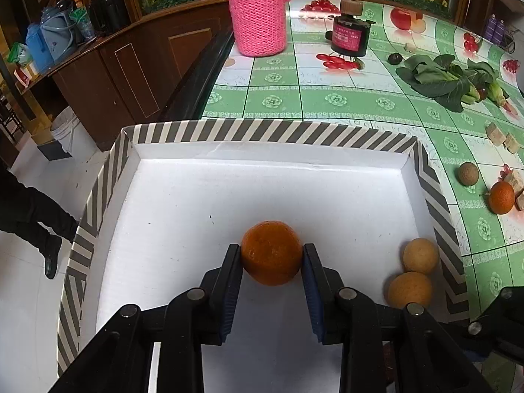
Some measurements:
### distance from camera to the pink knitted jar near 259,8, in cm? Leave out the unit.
22.2

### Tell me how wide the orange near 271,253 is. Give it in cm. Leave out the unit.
3.0

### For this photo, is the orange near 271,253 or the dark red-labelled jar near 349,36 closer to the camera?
orange

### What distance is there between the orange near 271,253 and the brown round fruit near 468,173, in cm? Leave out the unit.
18.8

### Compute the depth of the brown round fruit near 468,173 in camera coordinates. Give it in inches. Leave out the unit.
5.9

